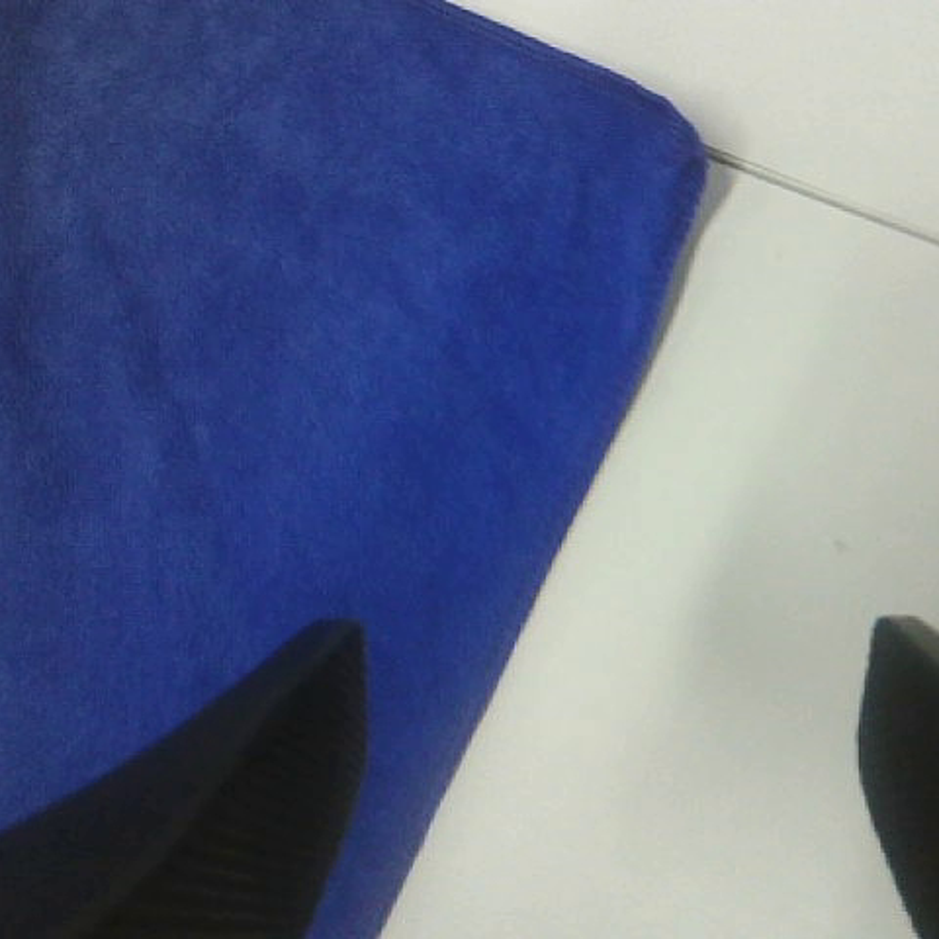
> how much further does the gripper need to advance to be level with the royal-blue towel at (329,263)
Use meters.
About 0.172m.
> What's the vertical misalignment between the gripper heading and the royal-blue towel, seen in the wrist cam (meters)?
About 0.020m up.
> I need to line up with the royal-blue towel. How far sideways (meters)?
0.074m to the left to line up with the royal-blue towel.
